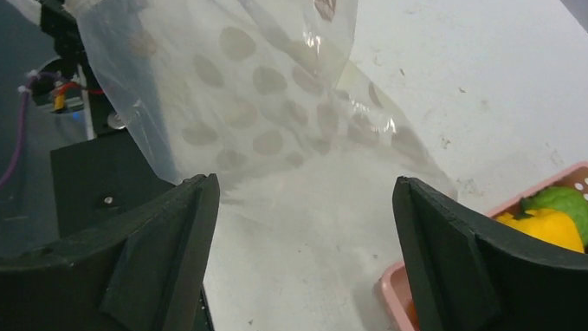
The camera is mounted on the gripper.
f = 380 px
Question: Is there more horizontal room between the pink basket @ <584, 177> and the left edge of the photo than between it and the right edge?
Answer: yes

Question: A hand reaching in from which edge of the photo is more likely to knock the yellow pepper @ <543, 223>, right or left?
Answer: right

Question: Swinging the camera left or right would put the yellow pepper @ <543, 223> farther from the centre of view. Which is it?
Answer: left

